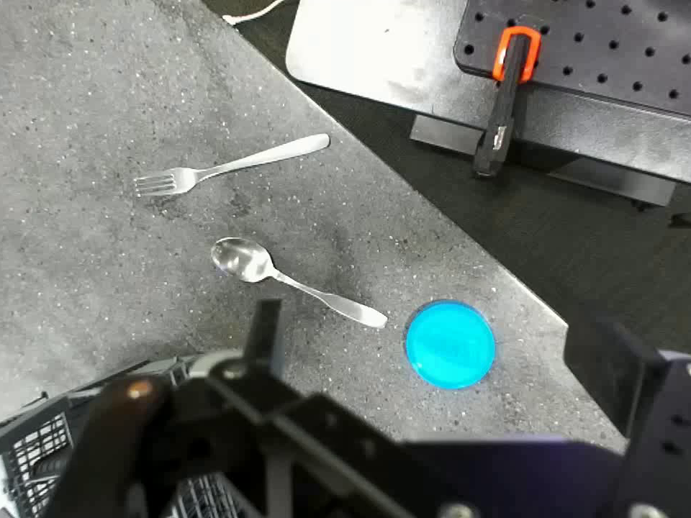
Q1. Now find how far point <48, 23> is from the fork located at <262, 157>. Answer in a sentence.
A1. The 3D distance between the fork located at <262, 157> and point <48, 23> comes to 24.9 cm.

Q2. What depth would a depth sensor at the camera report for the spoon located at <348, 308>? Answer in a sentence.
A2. The distance between the lens and the spoon located at <348, 308> is 46.8 cm.

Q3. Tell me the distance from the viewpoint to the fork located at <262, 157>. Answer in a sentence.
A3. Relative to the camera, the fork located at <262, 157> sits at a depth of 47.2 cm.

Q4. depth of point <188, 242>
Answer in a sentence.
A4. The camera is separated from point <188, 242> by 49.8 cm.

